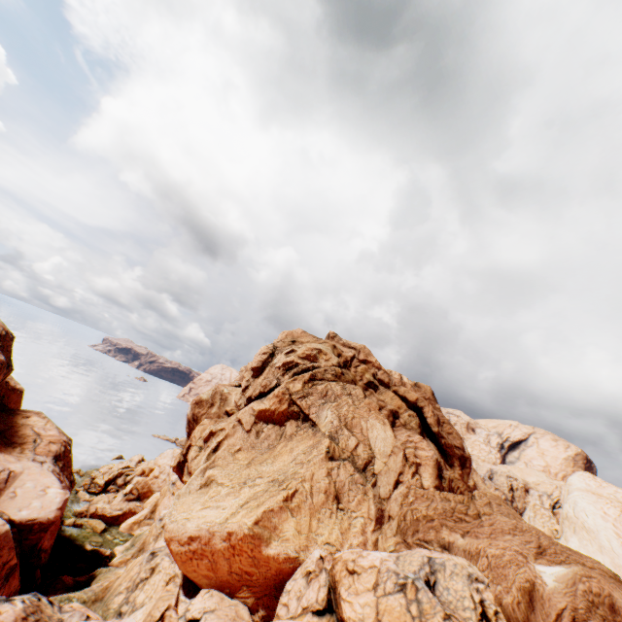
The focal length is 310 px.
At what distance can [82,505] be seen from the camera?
163 feet

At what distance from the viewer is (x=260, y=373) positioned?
37219 millimetres

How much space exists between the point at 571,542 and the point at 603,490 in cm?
840

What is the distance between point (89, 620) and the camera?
14945 mm

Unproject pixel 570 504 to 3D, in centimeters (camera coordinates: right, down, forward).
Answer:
(2418, 1810, 2903)

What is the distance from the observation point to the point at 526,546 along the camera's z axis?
2075cm

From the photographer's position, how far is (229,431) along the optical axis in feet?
103

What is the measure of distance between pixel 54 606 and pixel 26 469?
2033 cm

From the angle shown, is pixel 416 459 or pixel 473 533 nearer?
pixel 473 533

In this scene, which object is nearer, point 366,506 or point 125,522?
point 366,506

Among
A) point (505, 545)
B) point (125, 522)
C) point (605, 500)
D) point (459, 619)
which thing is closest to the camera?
point (459, 619)

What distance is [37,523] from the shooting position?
1033 inches

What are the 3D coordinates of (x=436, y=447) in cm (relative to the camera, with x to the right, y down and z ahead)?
(1585, 1719, 3916)

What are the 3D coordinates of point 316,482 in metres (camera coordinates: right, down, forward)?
(0.46, 14.69, 26.64)

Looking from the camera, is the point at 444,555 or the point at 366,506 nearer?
the point at 444,555

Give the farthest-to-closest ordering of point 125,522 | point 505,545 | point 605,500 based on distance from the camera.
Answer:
1. point 125,522
2. point 605,500
3. point 505,545

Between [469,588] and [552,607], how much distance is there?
13.8 feet

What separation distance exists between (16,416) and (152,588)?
81.4 feet

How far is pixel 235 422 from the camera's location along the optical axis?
3216 centimetres

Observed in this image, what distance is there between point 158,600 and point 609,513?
37.0m

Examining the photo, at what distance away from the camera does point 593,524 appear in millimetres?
26203

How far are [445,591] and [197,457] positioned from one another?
24293 mm

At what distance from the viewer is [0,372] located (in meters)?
34.5
